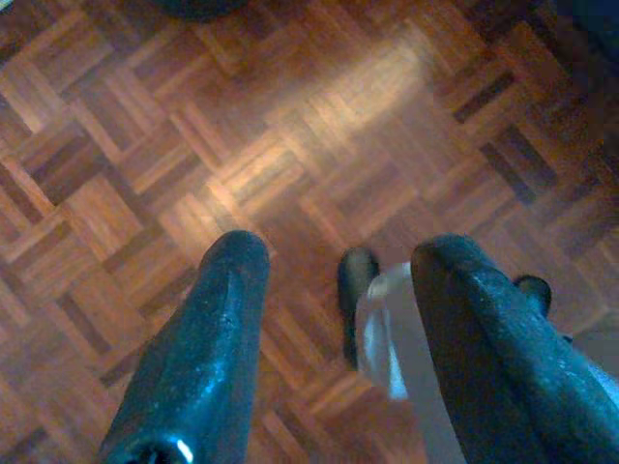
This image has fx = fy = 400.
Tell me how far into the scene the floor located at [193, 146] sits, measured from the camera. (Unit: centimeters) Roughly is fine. 64 centimeters or so.
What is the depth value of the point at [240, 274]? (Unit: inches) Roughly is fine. The camera is 3 inches from the point at [240, 274].
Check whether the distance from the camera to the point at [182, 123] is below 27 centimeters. No
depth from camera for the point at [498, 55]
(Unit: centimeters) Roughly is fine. I'd say 67 centimeters.
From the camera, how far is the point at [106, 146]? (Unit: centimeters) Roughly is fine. About 64 centimeters.
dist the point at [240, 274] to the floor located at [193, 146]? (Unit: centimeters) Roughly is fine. Close to 61 centimeters.
